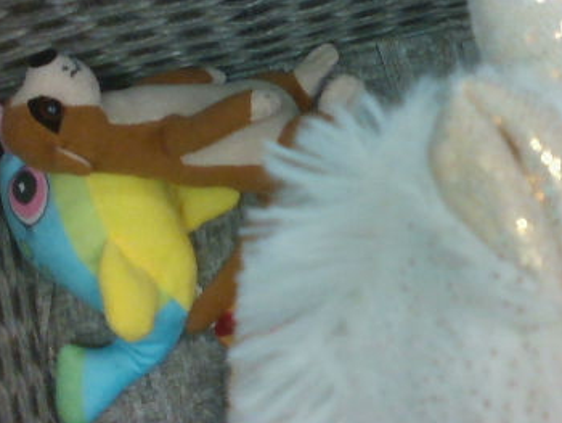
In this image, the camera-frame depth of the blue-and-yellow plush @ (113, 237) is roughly 0.405 metres.
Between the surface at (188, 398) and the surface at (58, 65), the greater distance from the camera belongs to the surface at (188, 398).
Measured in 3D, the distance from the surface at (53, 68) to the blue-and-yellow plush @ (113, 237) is 0.073 metres.
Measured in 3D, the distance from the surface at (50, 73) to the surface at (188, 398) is 0.176 metres.
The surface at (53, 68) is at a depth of 0.384 metres.
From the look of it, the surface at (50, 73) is 0.384 metres from the camera.
